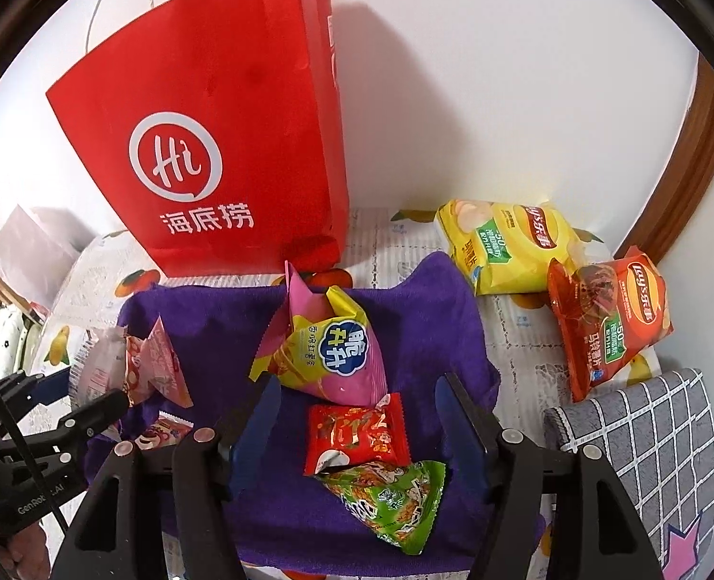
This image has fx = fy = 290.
What is the depth value of pixel (161, 97)? Round it. Use a full sentence. Answer: Pixel (161, 97) has a depth from the camera of 13 centimeters.
What is the depth value of pixel (386, 413)? Round it. Use a full sentence. Answer: Pixel (386, 413) has a depth from the camera of 18 centimeters.
What is the depth value of pixel (455, 520)? Round it. Use a full sentence. Answer: Pixel (455, 520) has a depth from the camera of 14 centimeters.
